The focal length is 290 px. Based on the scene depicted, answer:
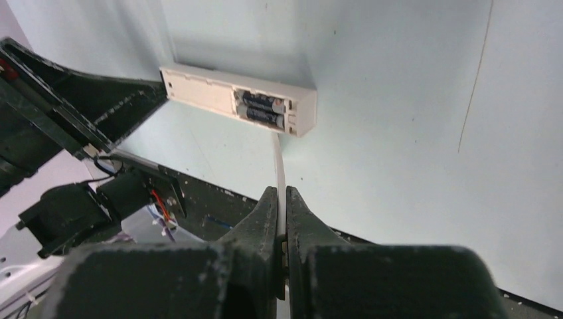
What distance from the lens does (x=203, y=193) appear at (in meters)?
0.366

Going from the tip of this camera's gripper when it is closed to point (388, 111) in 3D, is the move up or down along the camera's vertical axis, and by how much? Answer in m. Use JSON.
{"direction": "up", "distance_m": 0.047}

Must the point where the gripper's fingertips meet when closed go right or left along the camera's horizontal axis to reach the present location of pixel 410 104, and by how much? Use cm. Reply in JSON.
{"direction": "right", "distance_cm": 7.3}

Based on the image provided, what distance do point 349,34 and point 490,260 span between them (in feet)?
0.539

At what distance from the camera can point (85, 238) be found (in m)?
0.363

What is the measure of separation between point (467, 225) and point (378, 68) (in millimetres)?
111

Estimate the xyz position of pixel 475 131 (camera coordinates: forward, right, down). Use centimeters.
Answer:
(14.8, 10.1, -1.5)

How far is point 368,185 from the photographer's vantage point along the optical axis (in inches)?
8.12

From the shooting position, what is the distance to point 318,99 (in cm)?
19.7

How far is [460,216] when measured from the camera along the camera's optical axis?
0.577 feet

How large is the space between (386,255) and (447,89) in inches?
5.63

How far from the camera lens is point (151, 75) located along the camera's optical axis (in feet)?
1.021

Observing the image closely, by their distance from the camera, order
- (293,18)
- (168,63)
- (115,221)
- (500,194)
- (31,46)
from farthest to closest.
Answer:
(31,46), (115,221), (168,63), (293,18), (500,194)

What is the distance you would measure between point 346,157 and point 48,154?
0.782 feet

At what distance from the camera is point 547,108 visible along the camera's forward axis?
0.127 meters

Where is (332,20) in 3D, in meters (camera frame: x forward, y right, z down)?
(0.166, 0.028, -0.082)

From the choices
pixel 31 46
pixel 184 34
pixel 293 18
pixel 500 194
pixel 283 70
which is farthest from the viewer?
pixel 31 46

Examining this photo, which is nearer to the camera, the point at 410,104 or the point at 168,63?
the point at 410,104

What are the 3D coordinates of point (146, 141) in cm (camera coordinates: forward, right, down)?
(40.1, -19.4, -2.8)

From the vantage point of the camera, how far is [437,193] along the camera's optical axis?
0.583ft

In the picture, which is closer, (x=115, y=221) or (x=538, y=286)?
(x=538, y=286)

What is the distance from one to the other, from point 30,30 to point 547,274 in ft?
2.311

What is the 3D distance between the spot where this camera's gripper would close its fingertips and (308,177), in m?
0.093

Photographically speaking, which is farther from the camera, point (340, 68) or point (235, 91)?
point (235, 91)

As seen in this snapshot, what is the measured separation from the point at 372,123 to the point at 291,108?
0.053 m

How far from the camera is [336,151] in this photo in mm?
210

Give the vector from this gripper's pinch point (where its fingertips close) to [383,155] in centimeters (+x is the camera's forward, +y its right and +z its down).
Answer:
(3.9, 6.6, -2.0)
